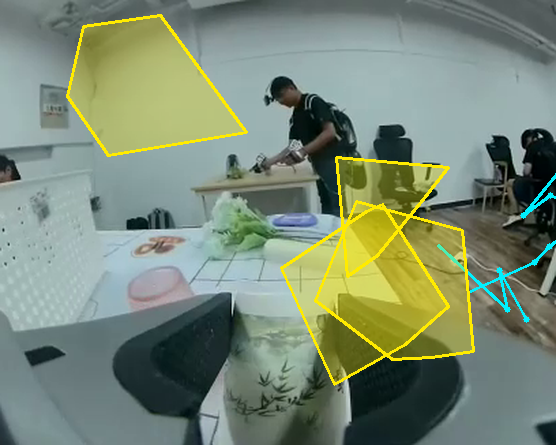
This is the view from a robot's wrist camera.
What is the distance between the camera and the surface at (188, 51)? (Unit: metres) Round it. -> 2.0 m
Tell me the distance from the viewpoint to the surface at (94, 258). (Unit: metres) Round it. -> 0.3 m
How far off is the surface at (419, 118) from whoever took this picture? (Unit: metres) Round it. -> 2.1 m
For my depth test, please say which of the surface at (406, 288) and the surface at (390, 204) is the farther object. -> The surface at (390, 204)
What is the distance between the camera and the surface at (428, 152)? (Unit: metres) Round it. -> 2.2 m
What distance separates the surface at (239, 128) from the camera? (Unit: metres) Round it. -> 2.3 m
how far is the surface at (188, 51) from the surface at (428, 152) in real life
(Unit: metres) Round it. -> 3.4 m
